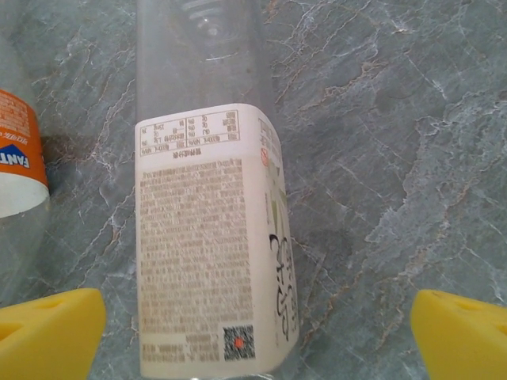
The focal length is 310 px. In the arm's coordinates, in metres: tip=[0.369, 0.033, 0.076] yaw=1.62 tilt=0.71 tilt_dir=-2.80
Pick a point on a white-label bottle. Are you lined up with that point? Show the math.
White-label bottle: pixel (210, 260)
Going straight down, the gripper lands at: (257, 303)
Error right in the image ≈ -0.011 m
Error up in the image ≈ 0.013 m
Image right, in the arm's axes = (cos(yaw), sin(yaw)) = (cos(1.62), sin(1.62)) = (-0.049, 0.999)
Image up, in the arm's axes = (-sin(yaw), cos(yaw)) = (-0.999, -0.049)
Move = error right × image right + error up × image up = -0.011 × (-0.049, 0.999) + 0.013 × (-0.999, -0.049) = (-0.012, -0.012) m
New position = tip + move = (0.369, 0.033) + (-0.012, -0.012) = (0.357, 0.021) m
Distance to move = √((-0.012)² + (-0.012)²) = 0.017 m
Lined up (within 0.02 m)? 0.017 < 0.02, so yes
